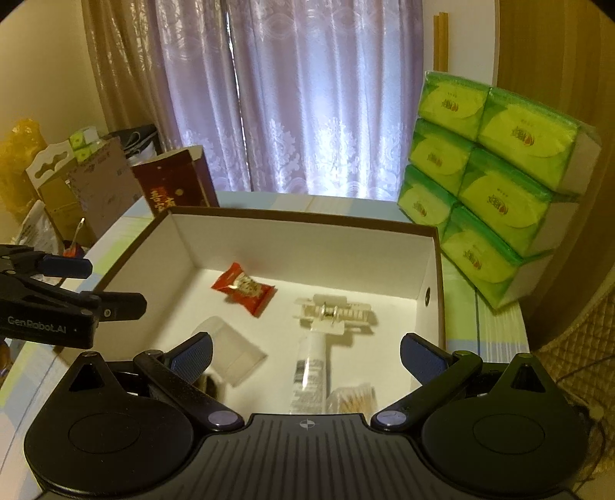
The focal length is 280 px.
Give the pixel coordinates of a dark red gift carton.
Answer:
[177,185]

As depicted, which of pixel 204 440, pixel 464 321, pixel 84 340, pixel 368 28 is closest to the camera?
pixel 204 440

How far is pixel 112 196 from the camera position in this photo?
1.066m

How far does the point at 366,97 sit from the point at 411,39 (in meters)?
0.340

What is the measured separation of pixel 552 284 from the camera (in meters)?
0.530

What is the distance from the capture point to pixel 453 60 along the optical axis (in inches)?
19.68

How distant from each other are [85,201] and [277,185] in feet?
3.136

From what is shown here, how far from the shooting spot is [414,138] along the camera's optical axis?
0.409 metres

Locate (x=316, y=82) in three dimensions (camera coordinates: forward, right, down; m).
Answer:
(1.088, 0.041, -0.814)

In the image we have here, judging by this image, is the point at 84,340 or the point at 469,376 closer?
the point at 469,376

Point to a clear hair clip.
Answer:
(334, 314)

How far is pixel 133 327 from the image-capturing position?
31.1 centimetres

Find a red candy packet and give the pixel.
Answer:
(244, 289)

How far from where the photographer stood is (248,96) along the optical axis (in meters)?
1.155

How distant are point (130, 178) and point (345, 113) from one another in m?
1.075

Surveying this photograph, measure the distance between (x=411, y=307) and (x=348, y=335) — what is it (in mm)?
89

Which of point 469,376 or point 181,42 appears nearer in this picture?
point 469,376

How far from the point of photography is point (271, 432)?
0.053 m

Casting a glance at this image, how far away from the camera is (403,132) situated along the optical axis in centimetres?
111.3

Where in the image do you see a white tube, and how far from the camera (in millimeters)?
[311,369], 274 millimeters

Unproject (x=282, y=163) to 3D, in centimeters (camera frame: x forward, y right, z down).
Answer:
(139.1, -12.4, -51.8)
